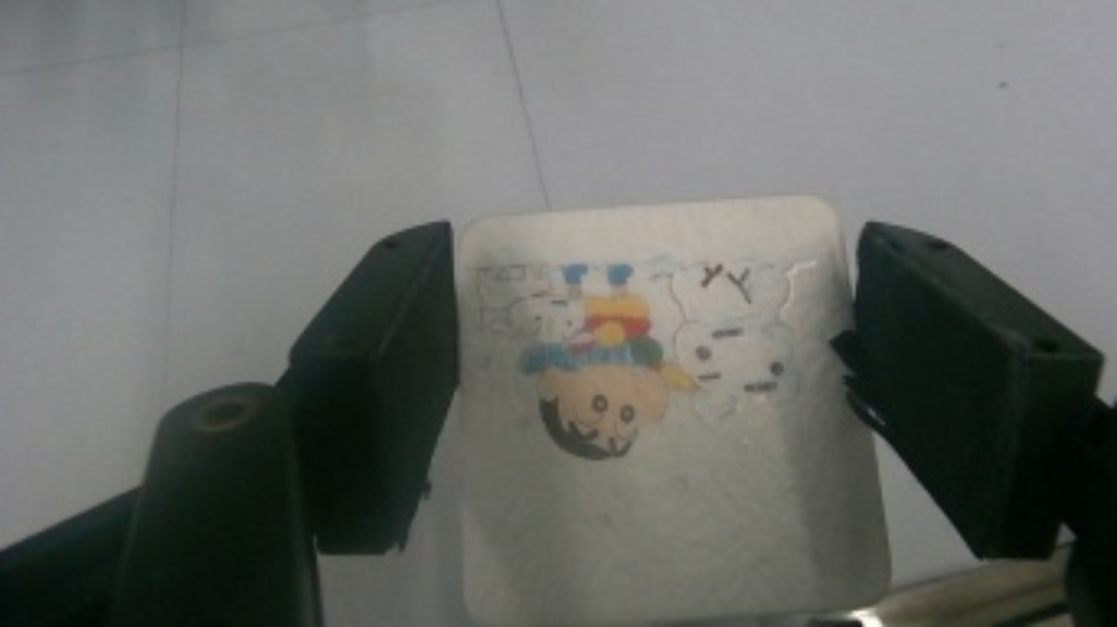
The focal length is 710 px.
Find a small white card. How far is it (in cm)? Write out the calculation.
Pixel: (674, 501)
Endpoints: (465, 424), (844, 402)
Apparent span = √((844 - 465)² + (424 - 402)²) = 380 px
Actual span ≈ 4.6 cm
Distance from the camera = focal length · actual span / apparent span = 710 · 4.6 / 380 = 8.6 cm
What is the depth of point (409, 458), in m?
0.075
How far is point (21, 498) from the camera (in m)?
0.144
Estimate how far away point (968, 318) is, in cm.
7.0
